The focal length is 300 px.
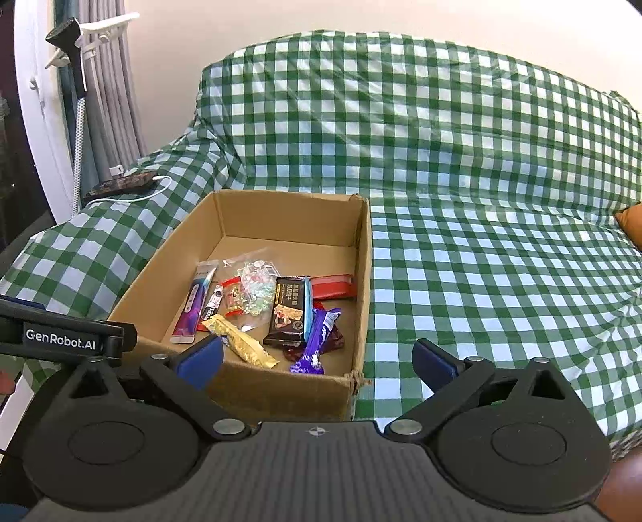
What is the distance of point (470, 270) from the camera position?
1.679 feet

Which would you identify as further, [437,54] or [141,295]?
[437,54]

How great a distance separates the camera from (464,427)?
0.05 metres

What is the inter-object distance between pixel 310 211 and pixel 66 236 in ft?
1.35

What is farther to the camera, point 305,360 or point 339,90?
point 339,90

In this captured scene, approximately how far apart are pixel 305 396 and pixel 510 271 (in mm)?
476

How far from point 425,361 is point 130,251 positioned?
1.456ft

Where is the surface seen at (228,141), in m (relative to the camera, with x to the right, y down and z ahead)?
(-0.232, -0.329, 0.705)

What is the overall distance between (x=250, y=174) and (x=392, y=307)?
521 mm

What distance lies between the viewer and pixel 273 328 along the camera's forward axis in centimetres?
36.1

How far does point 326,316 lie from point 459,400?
0.996ft

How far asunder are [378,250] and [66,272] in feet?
1.75

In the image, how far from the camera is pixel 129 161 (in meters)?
0.88

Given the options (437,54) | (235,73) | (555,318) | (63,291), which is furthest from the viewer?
(235,73)

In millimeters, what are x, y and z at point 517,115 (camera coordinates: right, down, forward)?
(517, -400, 577)

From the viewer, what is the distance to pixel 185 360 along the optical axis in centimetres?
9.7

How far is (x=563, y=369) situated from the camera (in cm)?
32.0

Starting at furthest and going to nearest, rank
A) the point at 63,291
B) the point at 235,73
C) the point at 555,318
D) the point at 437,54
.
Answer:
1. the point at 235,73
2. the point at 437,54
3. the point at 555,318
4. the point at 63,291

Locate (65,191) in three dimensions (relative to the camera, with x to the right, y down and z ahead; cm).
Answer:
(-96.0, -29.3, 80.6)

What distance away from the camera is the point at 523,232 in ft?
1.97

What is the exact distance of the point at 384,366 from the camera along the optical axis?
0.37m

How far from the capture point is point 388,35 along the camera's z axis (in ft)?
1.86

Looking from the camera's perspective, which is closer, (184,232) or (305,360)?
(305,360)
